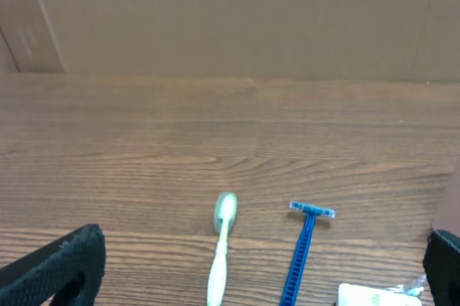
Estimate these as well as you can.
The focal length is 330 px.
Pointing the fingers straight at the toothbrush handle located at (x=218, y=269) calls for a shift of 38 mm to the left and 142 mm down.
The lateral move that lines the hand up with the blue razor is 44 mm to the right.
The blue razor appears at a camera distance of 310 mm.
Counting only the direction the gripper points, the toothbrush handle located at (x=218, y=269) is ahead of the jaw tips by 110 mm.
